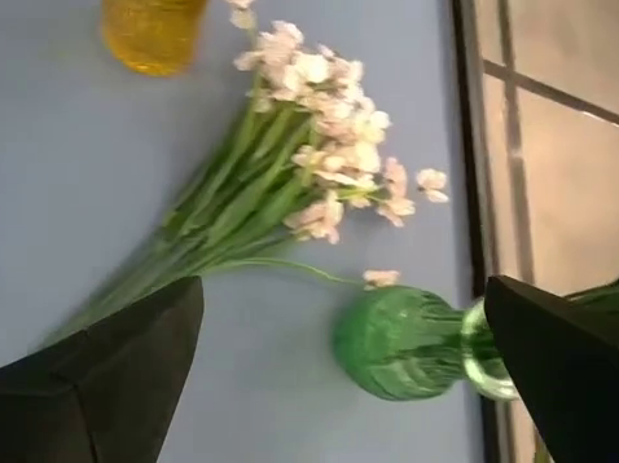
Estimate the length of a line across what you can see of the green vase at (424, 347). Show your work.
True size ≈ 6.2 cm
Opposite edges: (423, 291), (425, 397)
Size in the image = √((425 − 423)² + (397 − 291)²) = 106 px
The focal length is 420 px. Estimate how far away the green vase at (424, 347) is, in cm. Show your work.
Depth = focal length × true size / size in the image = 420 × 6.2 / 106 = 24.6 cm
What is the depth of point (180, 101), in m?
0.297
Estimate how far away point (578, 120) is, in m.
1.952
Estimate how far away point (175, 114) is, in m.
0.293
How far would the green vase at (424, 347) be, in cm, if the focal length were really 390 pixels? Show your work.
Depth = focal length × true size / size in the image = 390 × 6.2 / 106 = 22.8 cm
